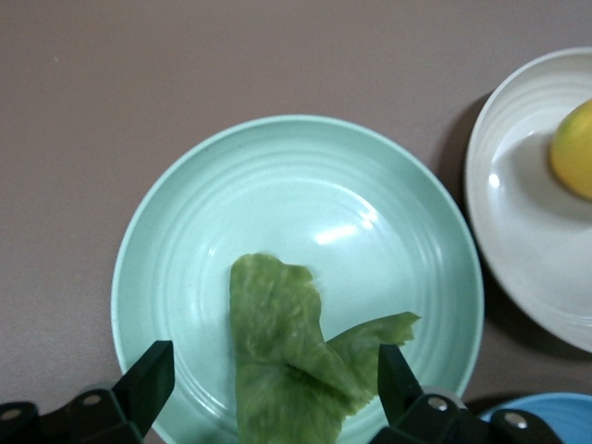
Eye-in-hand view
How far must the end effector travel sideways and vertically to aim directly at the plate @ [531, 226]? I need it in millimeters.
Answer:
Right by 166 mm, up by 55 mm
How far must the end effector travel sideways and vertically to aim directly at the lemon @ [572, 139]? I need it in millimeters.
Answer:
Right by 175 mm, up by 110 mm
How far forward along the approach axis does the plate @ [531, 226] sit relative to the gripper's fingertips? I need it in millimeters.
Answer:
79 mm
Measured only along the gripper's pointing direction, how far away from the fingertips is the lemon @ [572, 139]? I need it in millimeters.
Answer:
61 mm
